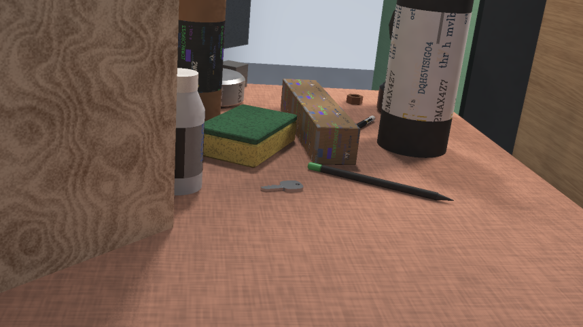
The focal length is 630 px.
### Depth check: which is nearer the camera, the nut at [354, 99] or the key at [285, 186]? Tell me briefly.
Closer: the key

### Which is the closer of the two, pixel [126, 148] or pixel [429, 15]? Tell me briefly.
pixel [126, 148]

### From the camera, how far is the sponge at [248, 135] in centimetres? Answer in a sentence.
The camera is 59 cm from the sponge at [248, 135].

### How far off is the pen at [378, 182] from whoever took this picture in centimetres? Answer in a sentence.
I'd estimate 57 cm.

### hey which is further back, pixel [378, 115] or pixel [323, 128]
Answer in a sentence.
That's pixel [378, 115].

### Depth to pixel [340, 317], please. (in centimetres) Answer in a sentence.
The camera is 37 cm from pixel [340, 317].

